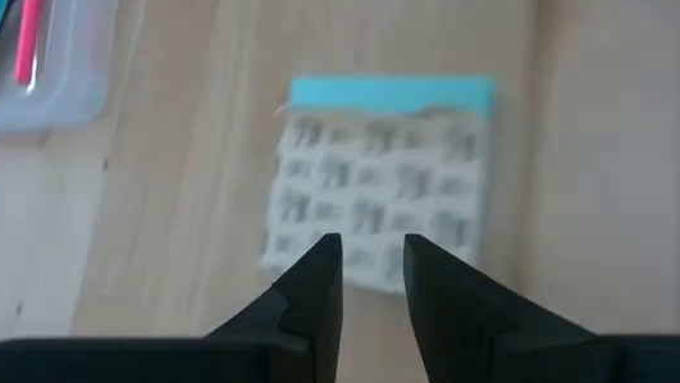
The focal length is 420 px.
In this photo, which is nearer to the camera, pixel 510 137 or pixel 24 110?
pixel 510 137

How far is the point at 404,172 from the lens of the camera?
0.466ft

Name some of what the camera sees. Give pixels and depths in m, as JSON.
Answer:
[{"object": "small teal-edged packet", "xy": [374, 177], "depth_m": 0.145}]

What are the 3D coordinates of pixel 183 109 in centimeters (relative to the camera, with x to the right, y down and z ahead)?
(-7.3, -3.8, 19.2)

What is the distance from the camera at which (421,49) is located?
0.162 meters

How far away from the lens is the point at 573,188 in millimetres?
137

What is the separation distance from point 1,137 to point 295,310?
24.6 centimetres

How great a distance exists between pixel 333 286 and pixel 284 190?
0.080m

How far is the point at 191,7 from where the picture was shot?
0.663ft

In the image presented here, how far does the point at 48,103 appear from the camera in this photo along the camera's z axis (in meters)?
0.179

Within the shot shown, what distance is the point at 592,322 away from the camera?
129mm

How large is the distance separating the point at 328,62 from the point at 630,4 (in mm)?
111

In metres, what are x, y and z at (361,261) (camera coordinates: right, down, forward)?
(0.007, 0.024, 0.143)

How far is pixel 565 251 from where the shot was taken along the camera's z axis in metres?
0.134

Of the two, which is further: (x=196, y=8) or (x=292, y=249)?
(x=196, y=8)

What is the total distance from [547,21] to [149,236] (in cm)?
18.4

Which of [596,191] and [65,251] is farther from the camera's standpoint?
[65,251]

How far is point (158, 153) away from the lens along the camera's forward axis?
19.2cm
